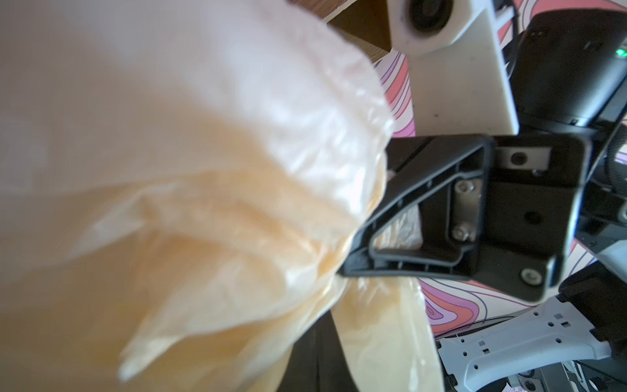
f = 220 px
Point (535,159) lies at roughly 9.4 centimeters from the camera.
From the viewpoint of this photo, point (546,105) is 13.2 centimeters away.
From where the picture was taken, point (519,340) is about 31.1 centimeters away.
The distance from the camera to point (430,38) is 9.9 centimeters.
